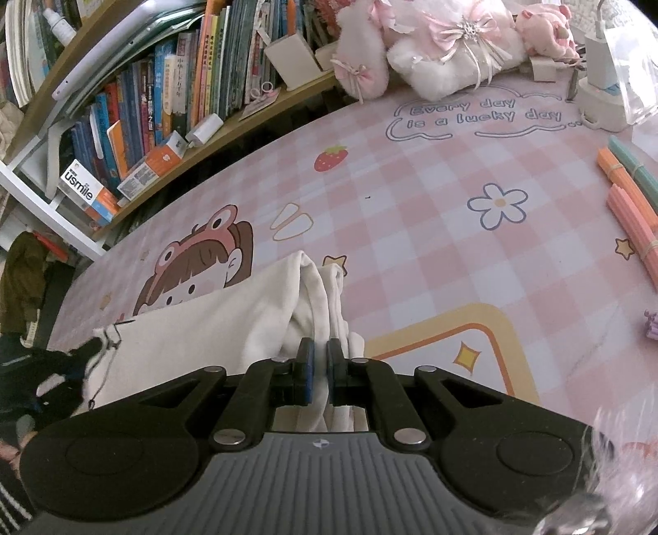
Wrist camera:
**Question:** Estimate the distance from the camera to the spot at pixel (320, 74). Use cm. Digits only.
**Answer:** 34.5

**Question:** Does the gap between the lens and the spot at pixel (70, 370) exceed 50 cm? Answer yes or no.
**Answer:** no

**Question:** At what distance from the camera does the desk @ (432, 214) appear in cm? Digits only.
**Answer:** 19.8

**Question:** The spot at pixel (84, 333): less than 20 cm from camera? Answer yes or no.
**Answer:** no

**Question:** How far does the spot at pixel (347, 385) lie from the point of view of this shot in cm? Digits only.
**Answer:** 9.4

**Question:** How distant is the spot at pixel (70, 370) from the spot at pixel (84, 333) in cm? Digits only.
**Answer:** 25.4

**Question:** Tell me the distance from the viewpoint to the spot at pixel (258, 24). Use cm. Digits only.
**Answer:** 31.9

